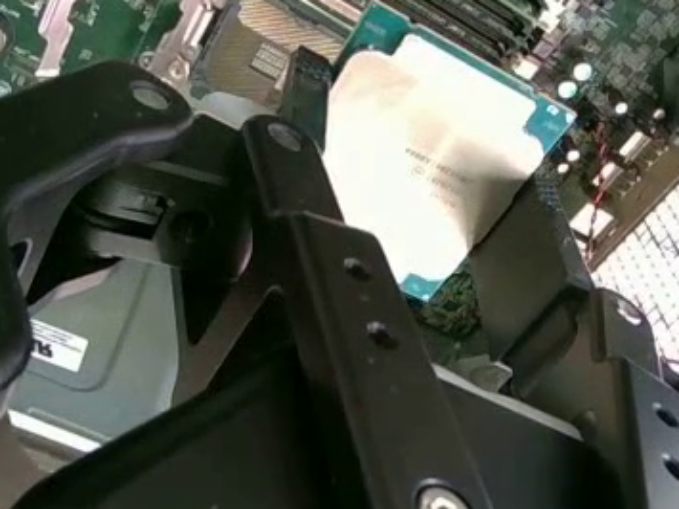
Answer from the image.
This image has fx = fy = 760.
Query: Between the socket at (234, 43) and the chip at (438, 144), what's the distance?
Result: 19.4 cm
Query: Is pixel (461, 299) farther from the camera than the socket at (234, 43)?
Result: yes
Query: Measure how far pixel (459, 349) and pixel (138, 397) are from each other.
Result: 19.1 cm
Query: depth from camera for the chip at (438, 144)
Result: 14.4 cm
Query: Need depth of pixel (389, 199) from the camera.
Result: 15.0 cm
